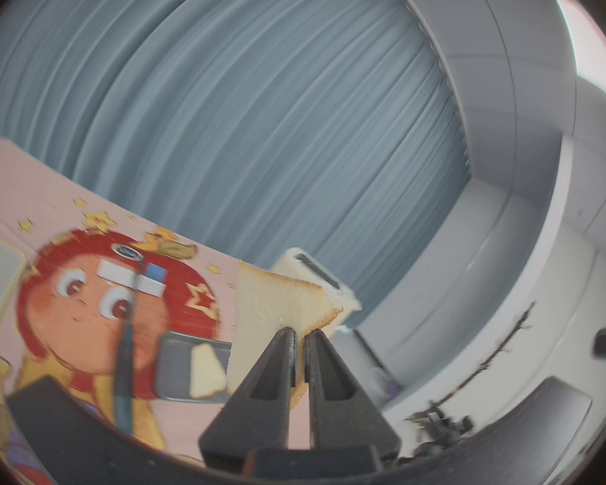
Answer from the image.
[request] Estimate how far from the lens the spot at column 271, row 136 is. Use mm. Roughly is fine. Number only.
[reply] 854
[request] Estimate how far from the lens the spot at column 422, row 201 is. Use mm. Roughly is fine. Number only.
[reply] 1644
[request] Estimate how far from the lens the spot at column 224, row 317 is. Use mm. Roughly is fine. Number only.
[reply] 343
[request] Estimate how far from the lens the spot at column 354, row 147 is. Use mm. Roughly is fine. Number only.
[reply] 1092
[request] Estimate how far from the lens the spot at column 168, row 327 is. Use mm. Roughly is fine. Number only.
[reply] 236
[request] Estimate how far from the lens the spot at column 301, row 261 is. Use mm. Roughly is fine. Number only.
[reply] 463
